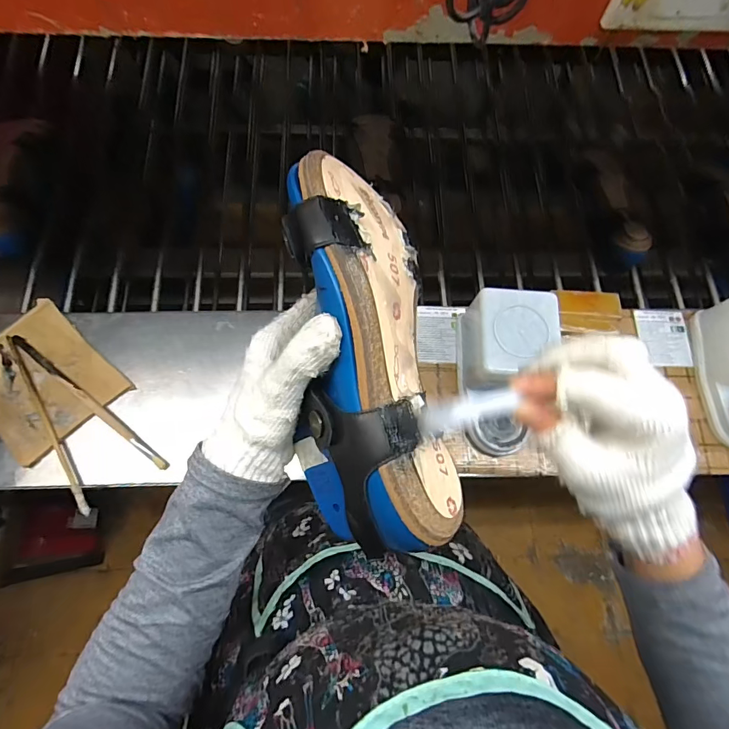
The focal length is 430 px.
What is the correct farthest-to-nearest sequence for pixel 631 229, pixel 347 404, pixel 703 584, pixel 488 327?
pixel 631 229 > pixel 488 327 > pixel 703 584 > pixel 347 404

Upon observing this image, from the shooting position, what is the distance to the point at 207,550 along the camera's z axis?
0.902ft

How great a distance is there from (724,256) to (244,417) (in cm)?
84.1

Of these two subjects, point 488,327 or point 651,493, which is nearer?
point 651,493

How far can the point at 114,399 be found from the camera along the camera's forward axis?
565mm

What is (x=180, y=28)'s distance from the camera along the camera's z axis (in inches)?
10.71

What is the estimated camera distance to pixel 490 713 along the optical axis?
19.8 centimetres

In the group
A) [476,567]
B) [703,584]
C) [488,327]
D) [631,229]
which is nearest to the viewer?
[703,584]

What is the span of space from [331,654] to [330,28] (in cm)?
35.6

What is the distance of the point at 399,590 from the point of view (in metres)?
0.334

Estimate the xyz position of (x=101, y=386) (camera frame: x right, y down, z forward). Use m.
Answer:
(-0.349, 0.029, 0.569)

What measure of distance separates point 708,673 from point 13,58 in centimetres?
127.3

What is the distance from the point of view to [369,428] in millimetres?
233

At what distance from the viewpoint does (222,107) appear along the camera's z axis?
1055 millimetres

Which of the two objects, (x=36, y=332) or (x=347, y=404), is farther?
(x=36, y=332)

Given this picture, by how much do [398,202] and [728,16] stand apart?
43.4 centimetres

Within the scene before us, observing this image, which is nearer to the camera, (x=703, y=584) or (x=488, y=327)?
(x=703, y=584)

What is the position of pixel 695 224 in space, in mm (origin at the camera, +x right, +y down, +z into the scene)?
(587, -248, 760)

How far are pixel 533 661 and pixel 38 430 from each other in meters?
0.612

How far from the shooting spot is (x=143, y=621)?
26.8 cm

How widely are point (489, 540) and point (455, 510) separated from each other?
1225 millimetres

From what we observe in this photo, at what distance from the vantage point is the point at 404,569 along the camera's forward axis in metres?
0.356

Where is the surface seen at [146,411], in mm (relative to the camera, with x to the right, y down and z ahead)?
(-285, 62, 562)
